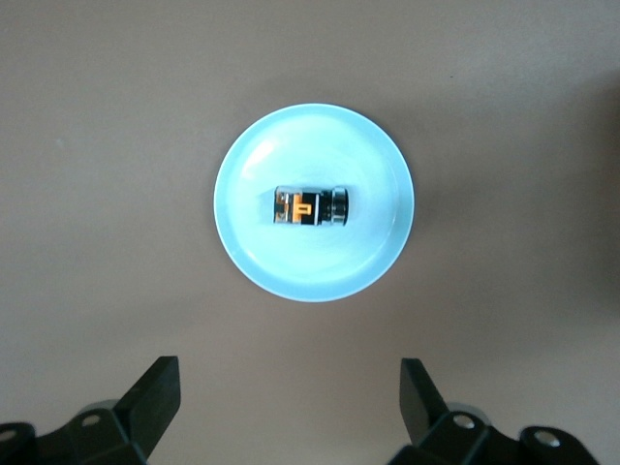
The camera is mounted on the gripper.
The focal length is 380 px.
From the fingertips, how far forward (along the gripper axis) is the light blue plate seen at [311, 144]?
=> Around 7.7 in to go.
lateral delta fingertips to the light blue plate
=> My estimate is 0.3 in right.
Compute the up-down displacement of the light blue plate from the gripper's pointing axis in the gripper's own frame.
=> Move 5.1 in up.
